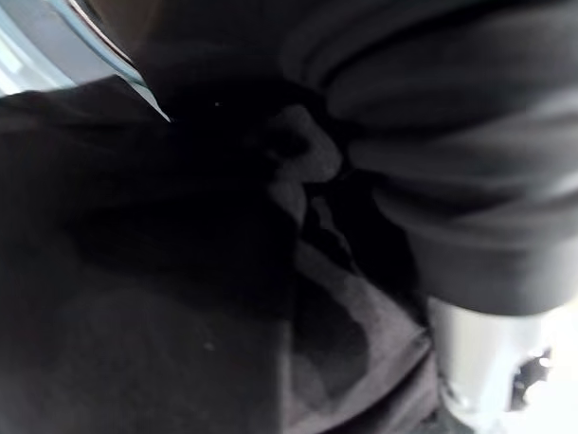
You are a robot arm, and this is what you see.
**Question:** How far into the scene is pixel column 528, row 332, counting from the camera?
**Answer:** 11.0 centimeters

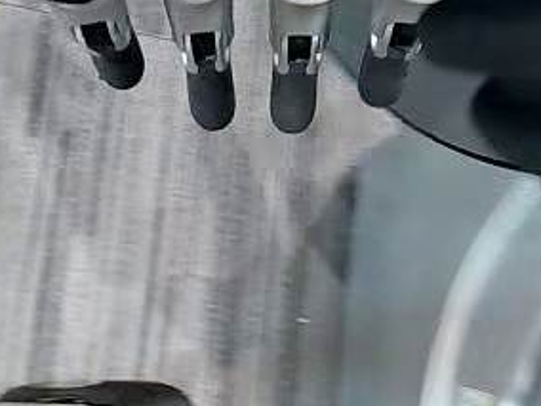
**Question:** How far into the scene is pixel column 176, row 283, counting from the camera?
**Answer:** 59.0 centimeters

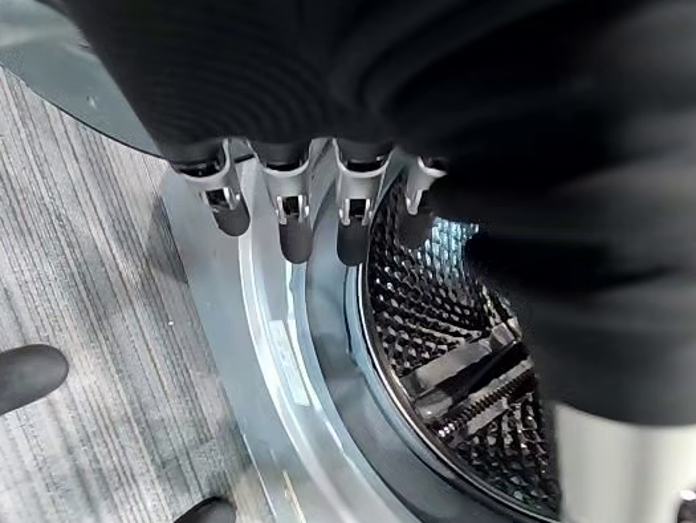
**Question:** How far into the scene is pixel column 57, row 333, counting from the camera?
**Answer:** 46.8 centimeters

